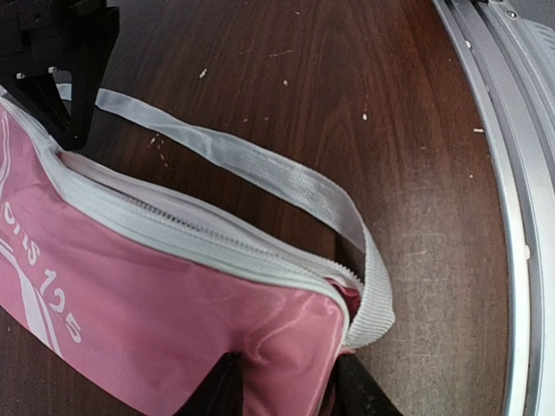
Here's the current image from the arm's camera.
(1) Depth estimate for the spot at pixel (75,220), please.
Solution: 14.2 cm.
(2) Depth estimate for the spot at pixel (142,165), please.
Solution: 16.6 cm.
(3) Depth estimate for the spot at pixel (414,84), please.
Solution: 15.4 cm.
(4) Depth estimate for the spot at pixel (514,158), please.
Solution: 12.7 cm.
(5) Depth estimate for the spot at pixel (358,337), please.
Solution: 10.4 cm.
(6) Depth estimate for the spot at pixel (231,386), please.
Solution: 7.4 cm.
